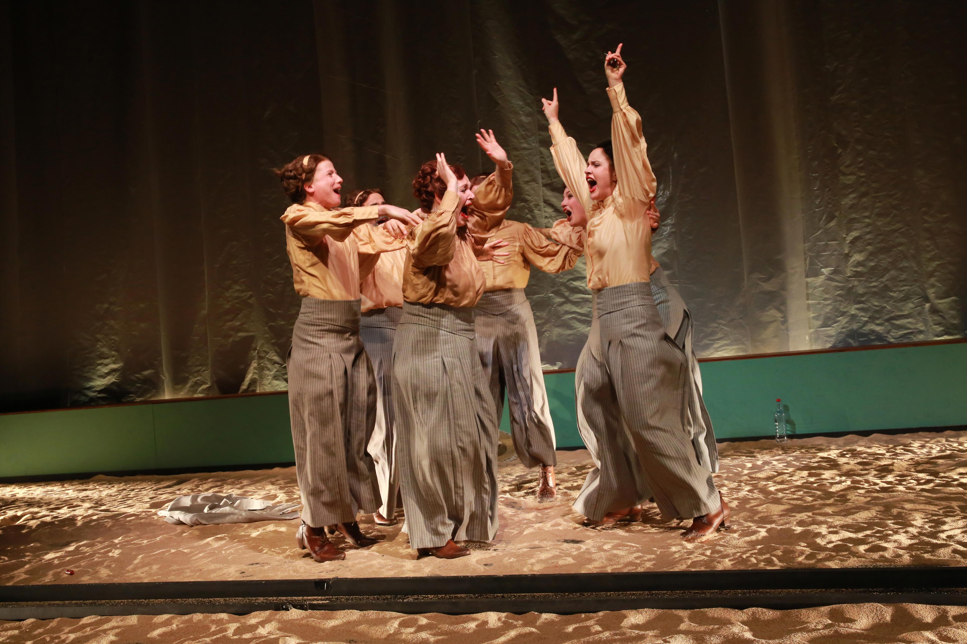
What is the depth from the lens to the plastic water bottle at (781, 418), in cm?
464.8
